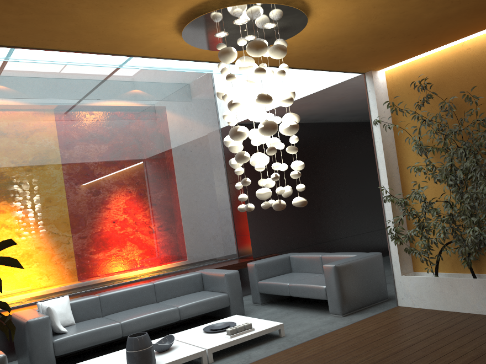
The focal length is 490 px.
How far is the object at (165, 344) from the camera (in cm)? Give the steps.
Edge pixels: (154, 349), (174, 337)
Real span ≈ 25.1 cm
Apparent span = sqrt((174 - 154)^2 + (349 - 337)^2) = 23 px
Distance = focal length * real span / apparent span = 490 * 25.1 / 23 = 534.7 cm
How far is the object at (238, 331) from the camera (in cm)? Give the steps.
Edge pixels: (226, 334), (252, 325)
Real span ≈ 29.7 cm
Apparent span = sqrt((252 - 226)^2 + (334 - 325)^2) = 28 px
Distance = focal length * real span / apparent span = 490 * 29.7 / 28 = 519.8 cm
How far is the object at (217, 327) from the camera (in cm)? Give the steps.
Edge pixels: (203, 331), (235, 323)
Real span ≈ 39.0 cm
Apparent span = sqrt((235 - 203)^2 + (331 - 323)^2) = 33 px
Distance = focal length * real span / apparent span = 490 * 39.0 / 33 = 579.1 cm
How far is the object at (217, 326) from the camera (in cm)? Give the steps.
Edge pixels: (207, 327), (230, 323)
Real span ≈ 27.2 cm
Apparent span = sqrt((230 - 207)^2 + (327 - 323)^2) = 23 px
Distance = focal length * real span / apparent span = 490 * 27.2 / 23 = 579.5 cm
